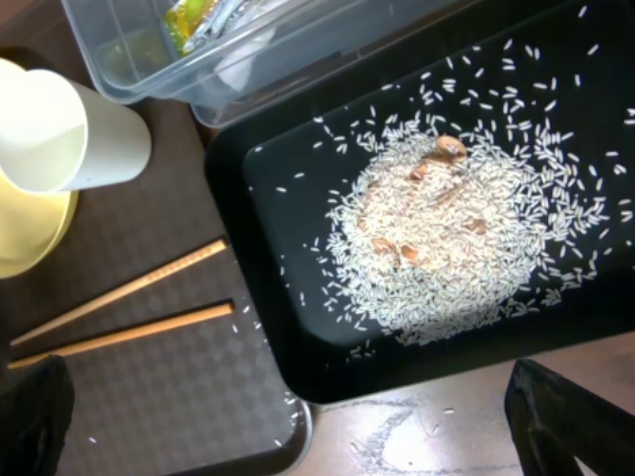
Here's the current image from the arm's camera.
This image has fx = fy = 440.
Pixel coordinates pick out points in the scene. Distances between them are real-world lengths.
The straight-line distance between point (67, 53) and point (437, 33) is 28.5 cm.
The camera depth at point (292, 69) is 29.1 cm.
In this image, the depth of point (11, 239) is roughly 36.8 cm.
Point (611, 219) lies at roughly 26.4 cm from the camera.
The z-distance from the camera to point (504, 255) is 27.9 cm.
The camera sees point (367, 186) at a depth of 29.4 cm.
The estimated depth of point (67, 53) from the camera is 33.8 cm.
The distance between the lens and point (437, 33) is 25.5 cm.
